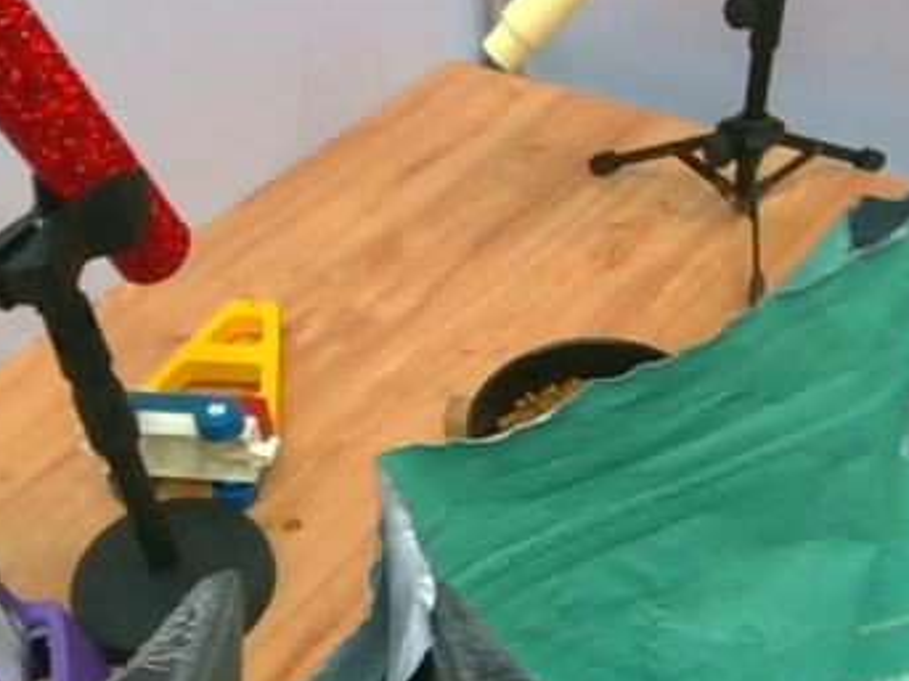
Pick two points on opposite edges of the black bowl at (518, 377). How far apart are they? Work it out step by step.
Real size ≈ 9.7 cm
Edges: (467, 413), (626, 341)
Size in pixels = √((626 − 467)² + (413 − 341)²) = 175 px
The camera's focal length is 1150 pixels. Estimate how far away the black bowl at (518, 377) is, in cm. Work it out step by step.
Depth = focal length × real size ÷ size in pixels = 1150 × 9.7 ÷ 175 = 63.7 cm
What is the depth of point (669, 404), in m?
0.180
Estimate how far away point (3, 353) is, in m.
0.783
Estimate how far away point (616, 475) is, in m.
0.178
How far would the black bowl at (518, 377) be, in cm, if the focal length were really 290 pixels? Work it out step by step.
Depth = focal length × real size ÷ size in pixels = 290 × 9.7 ÷ 175 = 16.1 cm
